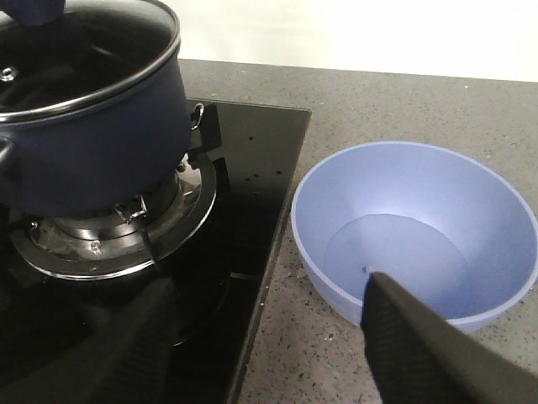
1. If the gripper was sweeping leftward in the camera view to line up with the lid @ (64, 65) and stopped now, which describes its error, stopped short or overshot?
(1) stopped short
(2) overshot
(1)
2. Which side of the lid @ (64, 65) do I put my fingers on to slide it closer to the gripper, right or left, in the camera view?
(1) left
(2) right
(1)
